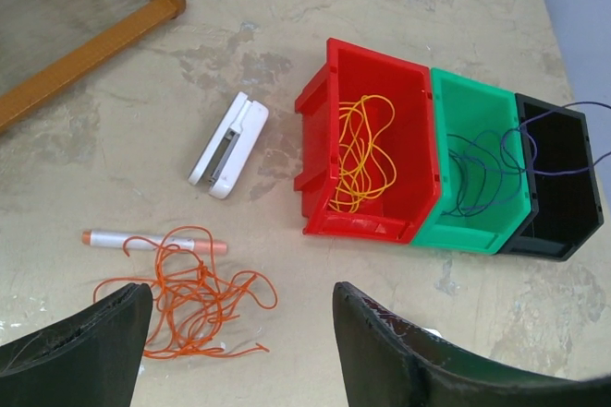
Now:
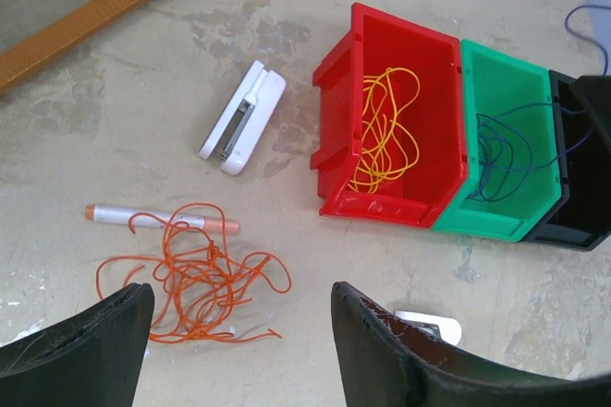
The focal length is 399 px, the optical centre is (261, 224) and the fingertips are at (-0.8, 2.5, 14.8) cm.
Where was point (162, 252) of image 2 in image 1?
[155, 273]
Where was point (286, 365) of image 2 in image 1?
[275, 377]
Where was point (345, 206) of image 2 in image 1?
[327, 225]
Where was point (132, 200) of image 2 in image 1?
[126, 225]
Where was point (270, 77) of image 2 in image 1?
[253, 106]
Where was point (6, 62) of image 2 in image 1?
[8, 101]
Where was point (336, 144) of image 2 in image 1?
[317, 167]
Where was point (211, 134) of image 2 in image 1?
[199, 161]
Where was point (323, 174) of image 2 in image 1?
[307, 196]
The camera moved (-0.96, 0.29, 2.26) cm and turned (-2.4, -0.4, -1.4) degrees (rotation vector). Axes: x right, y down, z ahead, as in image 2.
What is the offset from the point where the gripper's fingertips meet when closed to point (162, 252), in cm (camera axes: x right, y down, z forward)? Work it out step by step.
Match in image 1: (155, 273)
Lens distortion: small
Corrected for the turn = (155, 273) rotated by (2.4, 0.4, 1.4) degrees = (157, 253)
Disparity in x = 157 - 162 = -5 px, too small to triangulate
Depth ≈ 32.6 cm
Right of the camera = (x - centre x) × depth / focal length = (162 - 261) × 32.6 / 399 = -8.1 cm
Down from the camera = (y - centre y) × depth / focal length = (252 - 224) × 32.6 / 399 = 2.3 cm
From the fingertips = (right, down, depth) - fingertips = (-8.1, 2.3, 32.6) - (-0.8, 2.5, 14.8) = (-7.3, -0.2, 17.8) cm
Would the fingertips close on that exact spot? no
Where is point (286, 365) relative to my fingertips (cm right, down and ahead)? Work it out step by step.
Match in image 1: (275, 377)
Lens distortion: small
Corrected for the turn = (275, 377) rotated by (2.4, 0.4, 1.4) degrees = (274, 358)
Disparity in x = 274 - 286 = -12 px
Pixels from centre = 274 - 261 = 13 px
Depth = (focal length × move right - pixels from centre × move ahead) / disparity = (399 × (-0.96) - 13 × 2.26) / (-12) = (-383.04 - 29.38) / (-12) = -412.42 / (-12) = 34.4 cm
Right of the camera = (x - centre x) × depth / focal length = (286 - 261) × 34.4 / 399 = 2.2 cm
Down from the camera = (y - centre y) × depth / focal length = (365 - 224) × 34.4 / 399 = 12.2 cm
From the fingertips = (right, down, depth) - fingertips = (2.2, 12.2, 34.4) - (-0.8, 2.5, 14.8) = (3.0, 9.7, 19.6) cm
Would the fingertips close on that exact spot? no
